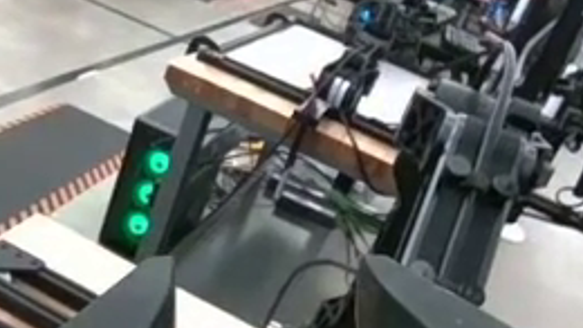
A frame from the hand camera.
Would you say pixel x=142, y=37 lies more than 8 ft from where the camera is? Return JSON.
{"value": true}
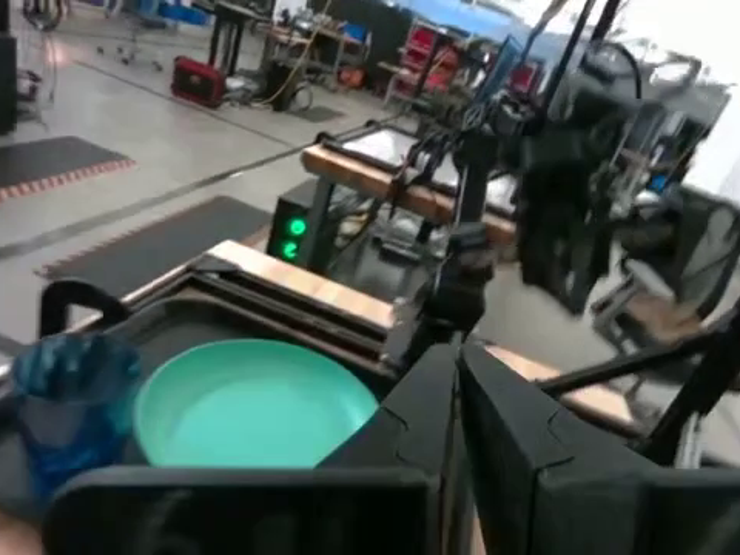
Would you say pixel x=174, y=245 lies more than 4 ft from where the camera is? Return JSON.
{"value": true}
